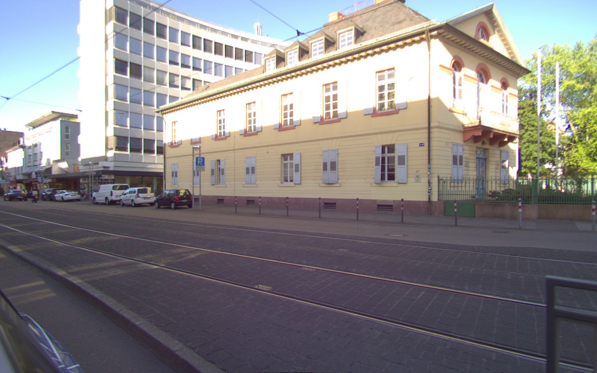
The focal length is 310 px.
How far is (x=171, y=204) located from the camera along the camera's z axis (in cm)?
2246

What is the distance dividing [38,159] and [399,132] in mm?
70067

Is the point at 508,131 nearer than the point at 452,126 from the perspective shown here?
No

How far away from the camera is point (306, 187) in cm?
2004

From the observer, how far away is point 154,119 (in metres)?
43.1

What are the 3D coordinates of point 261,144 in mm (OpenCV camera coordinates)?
(-2358, -2863, 22483)

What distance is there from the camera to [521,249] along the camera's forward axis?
22.2ft

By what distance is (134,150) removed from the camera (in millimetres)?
45215

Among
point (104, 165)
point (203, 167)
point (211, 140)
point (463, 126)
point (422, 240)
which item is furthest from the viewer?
point (104, 165)

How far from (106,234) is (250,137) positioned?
14844 millimetres

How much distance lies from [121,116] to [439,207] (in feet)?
130

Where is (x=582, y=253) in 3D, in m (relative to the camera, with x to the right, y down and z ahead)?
(5.77, 1.32, 6.20)

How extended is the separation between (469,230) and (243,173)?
16.7m

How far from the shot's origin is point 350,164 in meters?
18.1

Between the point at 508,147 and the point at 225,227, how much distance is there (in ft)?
60.8

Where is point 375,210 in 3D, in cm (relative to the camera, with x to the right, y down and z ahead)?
(451, 133, 1708)

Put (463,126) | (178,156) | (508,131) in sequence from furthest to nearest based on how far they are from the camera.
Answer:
(178,156) → (508,131) → (463,126)

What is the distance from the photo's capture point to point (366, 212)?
57.1 ft

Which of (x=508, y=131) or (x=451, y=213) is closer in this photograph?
(x=451, y=213)

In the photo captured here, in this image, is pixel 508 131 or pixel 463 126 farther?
pixel 508 131

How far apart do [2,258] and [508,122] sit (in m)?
24.2

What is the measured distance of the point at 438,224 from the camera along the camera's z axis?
12304 millimetres

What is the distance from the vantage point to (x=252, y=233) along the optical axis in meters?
9.45
